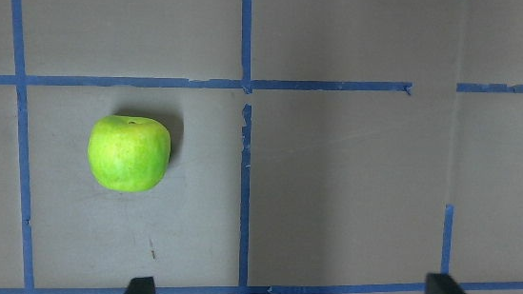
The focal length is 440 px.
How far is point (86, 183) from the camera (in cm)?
48.6
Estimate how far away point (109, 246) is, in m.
0.496
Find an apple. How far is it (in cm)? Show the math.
Location: (129, 147)
Edges: (87, 150), (169, 157)
Span in pixels = √((169 − 87)² + (157 − 150)²) = 82 px
True span ≈ 7.7 cm
Depth = focal length × true span / span in pixels = 440 × 7.7 / 82 = 41.3 cm
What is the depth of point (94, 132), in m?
0.424
